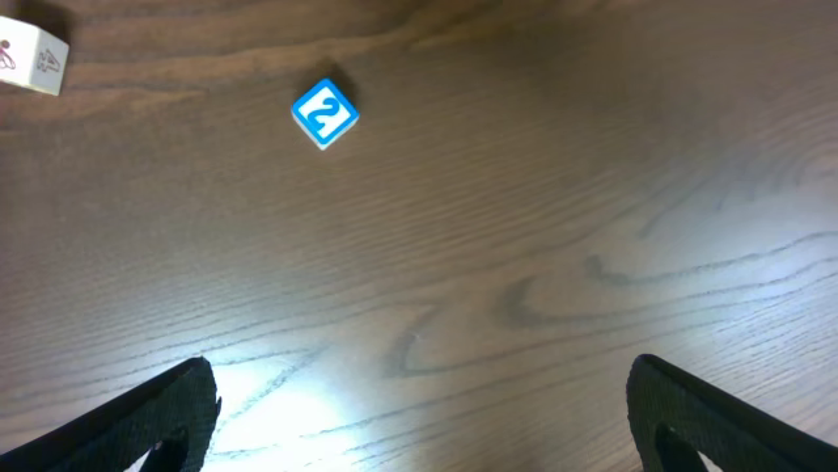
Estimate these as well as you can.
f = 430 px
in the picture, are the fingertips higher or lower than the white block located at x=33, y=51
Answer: Lower
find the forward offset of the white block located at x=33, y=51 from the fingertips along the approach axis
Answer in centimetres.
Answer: About 16.6 centimetres
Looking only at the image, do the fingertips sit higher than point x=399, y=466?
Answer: Yes
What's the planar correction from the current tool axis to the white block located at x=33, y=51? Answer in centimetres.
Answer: Left 20.0 centimetres, then up 6.6 centimetres
